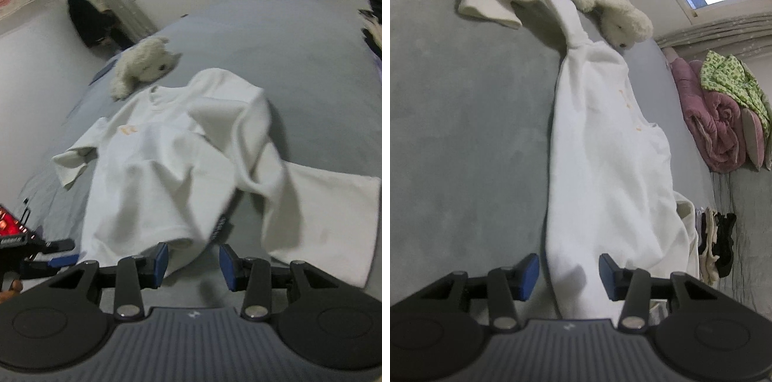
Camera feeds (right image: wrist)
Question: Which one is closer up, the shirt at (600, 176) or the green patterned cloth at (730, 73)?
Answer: shirt

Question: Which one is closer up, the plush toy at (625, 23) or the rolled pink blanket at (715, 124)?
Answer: plush toy

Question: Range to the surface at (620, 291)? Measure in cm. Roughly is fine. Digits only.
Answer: 10

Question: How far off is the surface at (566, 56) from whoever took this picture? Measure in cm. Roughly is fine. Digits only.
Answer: 24

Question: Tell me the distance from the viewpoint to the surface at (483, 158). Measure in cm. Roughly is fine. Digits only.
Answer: 14

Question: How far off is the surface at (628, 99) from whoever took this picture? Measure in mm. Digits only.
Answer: 353

